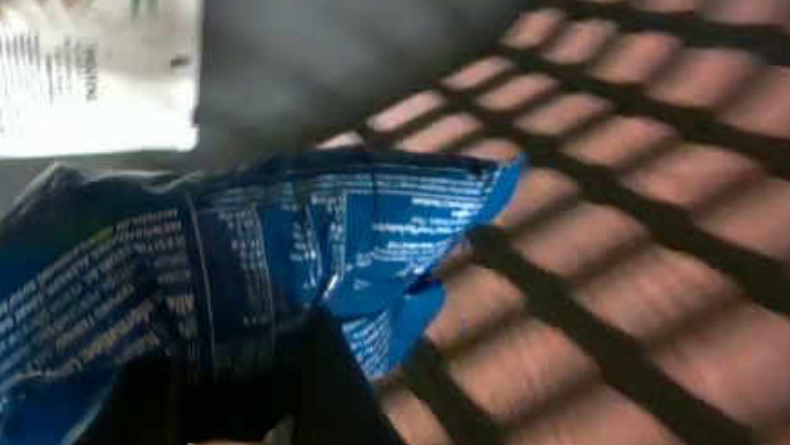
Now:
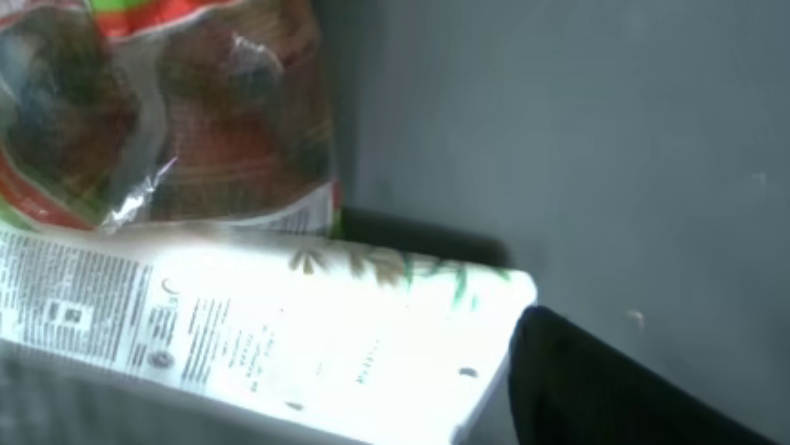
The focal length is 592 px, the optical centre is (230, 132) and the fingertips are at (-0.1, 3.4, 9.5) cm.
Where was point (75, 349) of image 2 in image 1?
out of view
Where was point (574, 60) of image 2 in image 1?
out of view
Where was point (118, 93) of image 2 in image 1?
out of view
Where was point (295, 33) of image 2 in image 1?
out of view
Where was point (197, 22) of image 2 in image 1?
out of view
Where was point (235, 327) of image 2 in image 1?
out of view
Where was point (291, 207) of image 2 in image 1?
out of view
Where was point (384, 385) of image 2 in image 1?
[114, 96]
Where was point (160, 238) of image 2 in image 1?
out of view
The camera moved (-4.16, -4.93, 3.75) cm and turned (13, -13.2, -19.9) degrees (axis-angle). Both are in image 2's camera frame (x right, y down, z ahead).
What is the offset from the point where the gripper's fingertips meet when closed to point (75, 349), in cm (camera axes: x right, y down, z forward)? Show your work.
In image 1: out of view, so can't triangulate
Estimated depth ≈ 17.0 cm
Right of the camera = (x − centre x) × depth / focal length = (75 − 230) × 17.0 / 592 = -4.5 cm
Down from the camera = (y − centre y) × depth / focal length = (349 − 132) × 17.0 / 592 = 6.2 cm
Offset = (right, down, depth) − fingertips = (-4.5, 6.2, 17.0) − (-0.1, 3.4, 9.5) = (-4.4, 2.8, 7.5) cm
Between the fingers? no
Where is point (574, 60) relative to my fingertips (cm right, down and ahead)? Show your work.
In image 1: out of view, so can't triangulate
Estimated depth ≈ 18.6 cm
Right of the camera = (x − centre x) × depth / focal length = (574 − 230) × 18.6 / 592 = 10.8 cm
Down from the camera = (y − centre y) × depth / focal length = (60 − 132) × 18.6 / 592 = -2.3 cm
Offset = (right, down, depth) − fingertips = (10.8, -2.3, 18.6) − (-0.1, 3.4, 9.5) = (10.9, -5.7, 9.1) cm
Between the fingers? no
